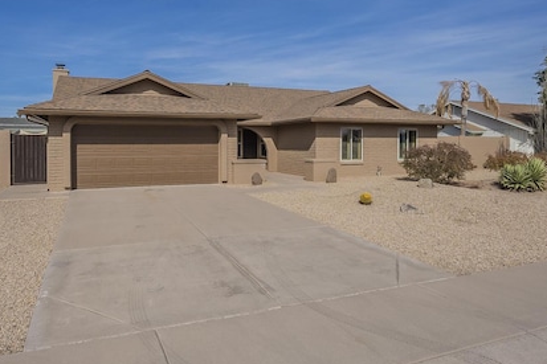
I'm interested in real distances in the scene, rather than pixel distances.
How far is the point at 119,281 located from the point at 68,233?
10.4ft

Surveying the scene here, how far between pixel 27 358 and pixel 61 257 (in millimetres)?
3161

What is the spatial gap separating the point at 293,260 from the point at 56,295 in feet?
11.2

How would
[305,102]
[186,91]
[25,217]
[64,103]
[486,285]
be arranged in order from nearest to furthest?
[486,285]
[25,217]
[64,103]
[186,91]
[305,102]

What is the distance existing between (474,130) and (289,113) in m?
19.1

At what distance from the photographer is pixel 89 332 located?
412 cm

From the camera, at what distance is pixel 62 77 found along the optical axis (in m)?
20.3

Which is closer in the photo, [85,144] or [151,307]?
[151,307]

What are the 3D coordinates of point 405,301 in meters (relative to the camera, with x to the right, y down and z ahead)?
(1.51, 1.37, 5.23)

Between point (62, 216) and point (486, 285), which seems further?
point (62, 216)

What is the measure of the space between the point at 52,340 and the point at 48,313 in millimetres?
690

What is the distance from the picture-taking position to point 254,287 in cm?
547

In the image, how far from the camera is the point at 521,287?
19.3 feet

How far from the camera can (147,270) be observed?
5.99 m

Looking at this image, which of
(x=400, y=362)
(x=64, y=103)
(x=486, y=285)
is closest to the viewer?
(x=400, y=362)

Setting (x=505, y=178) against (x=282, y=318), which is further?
(x=505, y=178)

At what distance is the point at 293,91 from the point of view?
2737cm

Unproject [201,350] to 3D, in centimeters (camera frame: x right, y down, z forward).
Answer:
(-67, 152, 390)

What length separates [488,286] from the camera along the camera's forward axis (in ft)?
19.3

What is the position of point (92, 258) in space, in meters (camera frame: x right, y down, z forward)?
(-2.88, 1.21, 6.47)

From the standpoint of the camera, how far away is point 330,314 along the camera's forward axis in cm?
478

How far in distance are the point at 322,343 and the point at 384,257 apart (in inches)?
125

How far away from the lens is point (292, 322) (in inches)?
179
